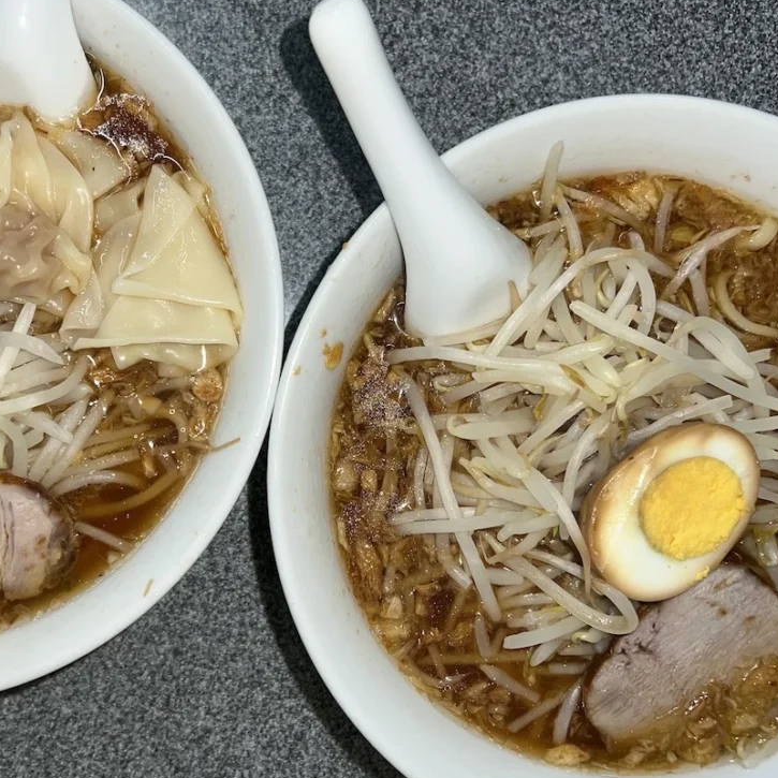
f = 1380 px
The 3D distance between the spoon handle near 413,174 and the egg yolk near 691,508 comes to 11.9 cm.
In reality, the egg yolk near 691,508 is 3.0 cm wide.
